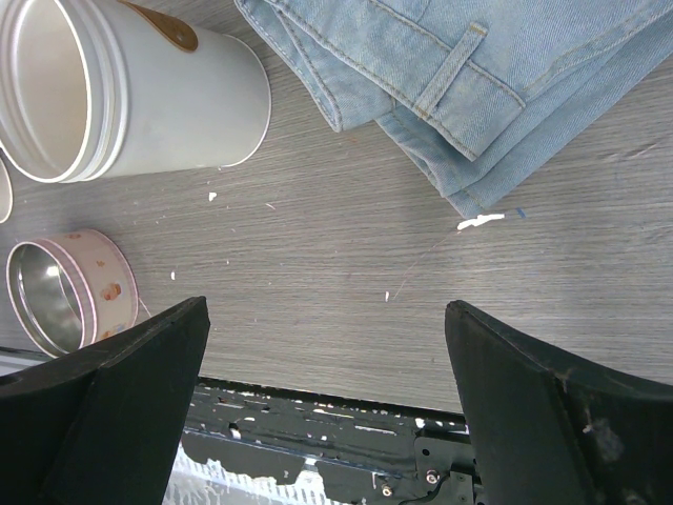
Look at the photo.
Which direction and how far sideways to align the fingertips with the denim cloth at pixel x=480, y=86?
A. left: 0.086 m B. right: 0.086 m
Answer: B
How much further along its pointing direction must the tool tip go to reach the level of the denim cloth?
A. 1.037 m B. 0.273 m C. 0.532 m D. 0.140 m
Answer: D
